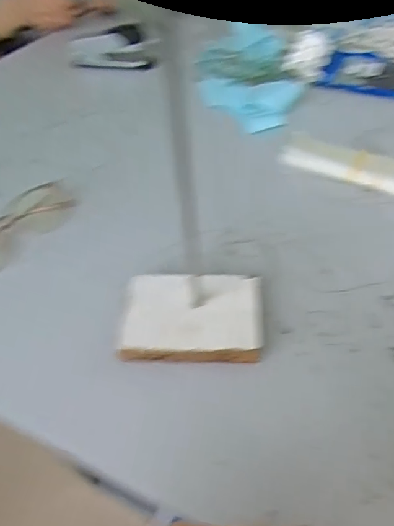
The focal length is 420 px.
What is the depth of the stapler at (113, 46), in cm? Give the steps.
Edge pixels: (69, 43), (155, 43)
Real span ≈ 12.6 cm
Apparent span = 155 − 69 = 86 px
Depth = focal length × real span / apparent span = 420 × 12.6 / 86 = 61.5 cm
